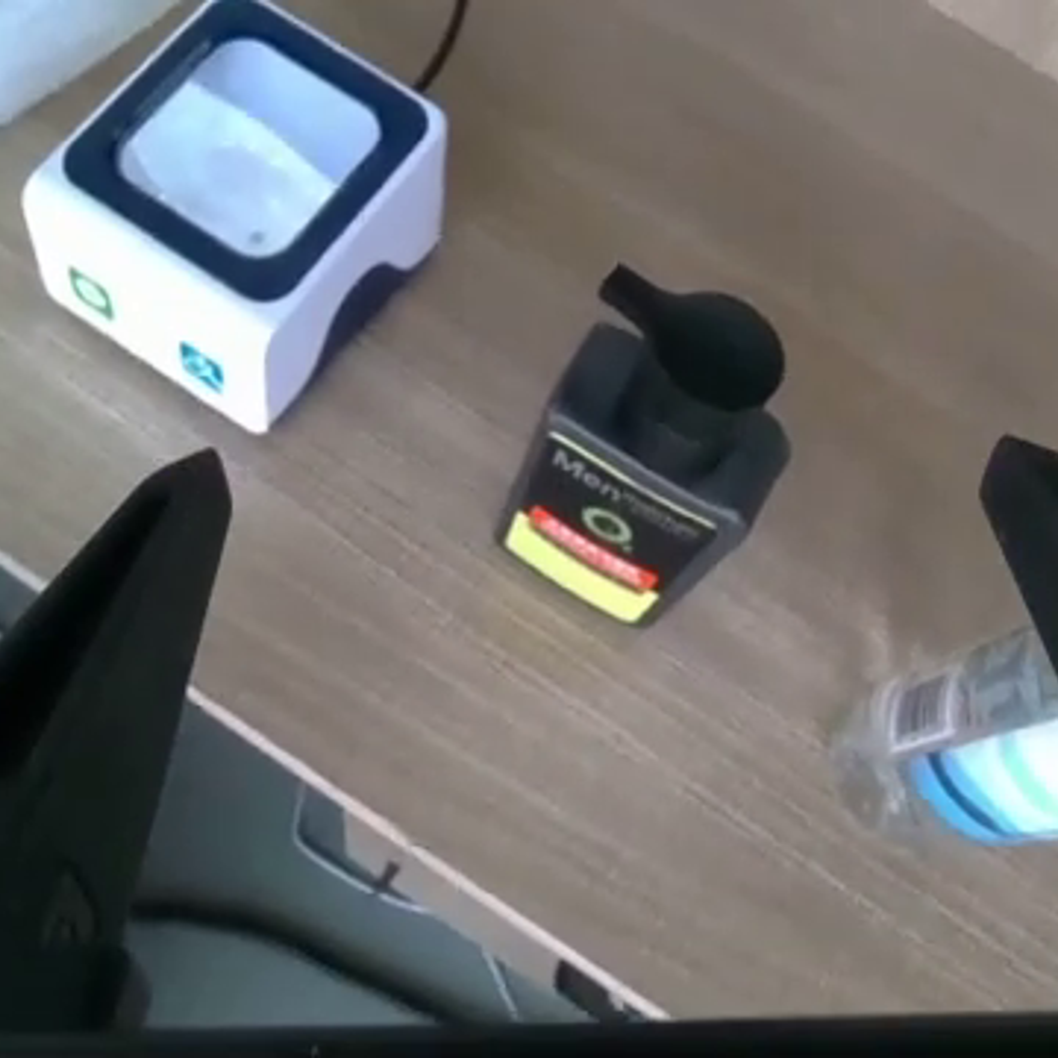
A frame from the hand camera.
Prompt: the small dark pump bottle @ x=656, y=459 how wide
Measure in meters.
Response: 0.062 meters

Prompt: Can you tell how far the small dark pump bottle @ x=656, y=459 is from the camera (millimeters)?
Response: It's 243 millimeters away.

